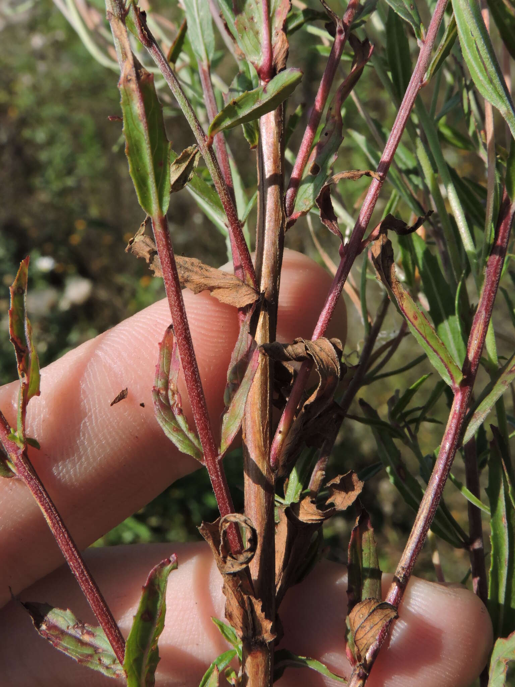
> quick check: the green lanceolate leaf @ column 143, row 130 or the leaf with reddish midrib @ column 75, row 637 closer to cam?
green lanceolate leaf
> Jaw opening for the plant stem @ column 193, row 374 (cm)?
0.2
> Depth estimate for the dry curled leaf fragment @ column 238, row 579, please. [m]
0.120
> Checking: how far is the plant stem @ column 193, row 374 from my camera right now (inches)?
4.7
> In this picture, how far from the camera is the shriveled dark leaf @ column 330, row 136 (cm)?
12.6
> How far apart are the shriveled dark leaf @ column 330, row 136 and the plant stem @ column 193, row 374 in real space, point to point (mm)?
42
